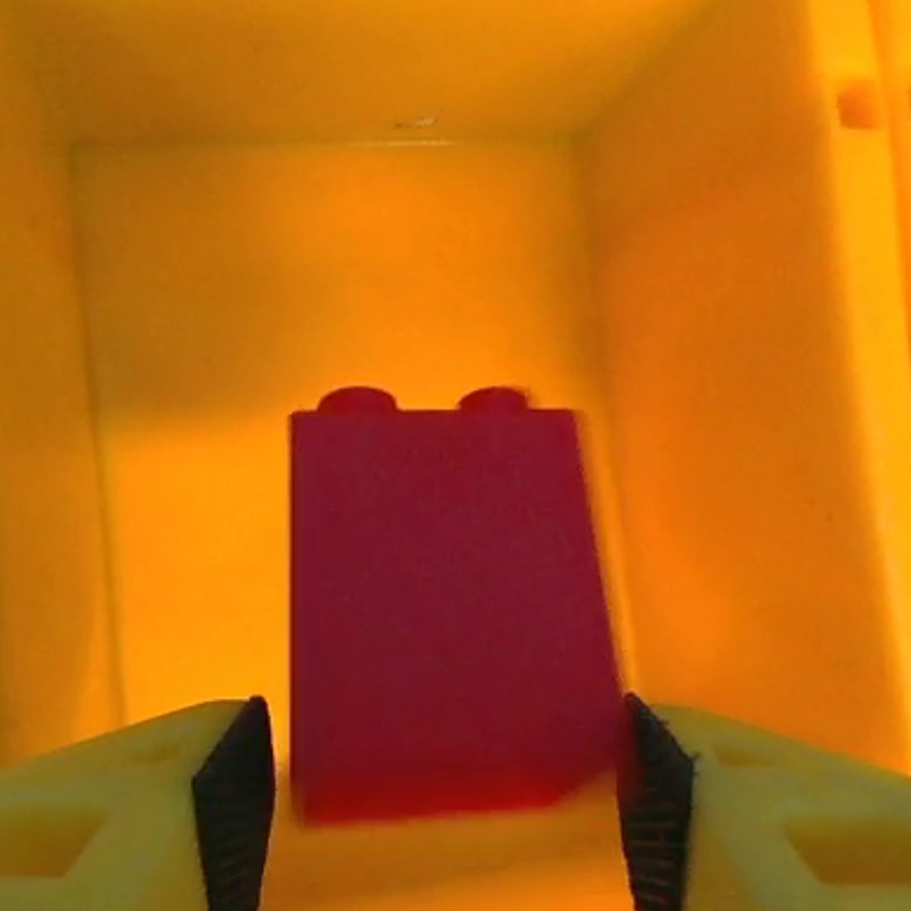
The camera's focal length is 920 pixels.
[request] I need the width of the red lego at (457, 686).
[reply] I'd say 3.1 cm.
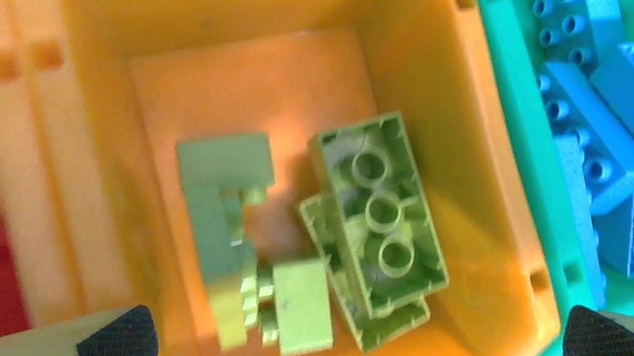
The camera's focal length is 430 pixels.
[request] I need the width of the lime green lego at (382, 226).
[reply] I'd say 3.4 cm.
